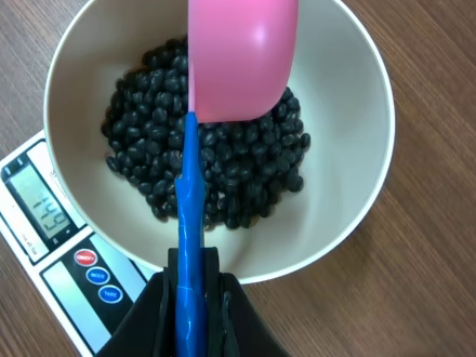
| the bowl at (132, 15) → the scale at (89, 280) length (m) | 0.166 |
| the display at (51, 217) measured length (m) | 0.050 |
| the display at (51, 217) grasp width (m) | 0.018 |
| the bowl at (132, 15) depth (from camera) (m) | 0.197 |
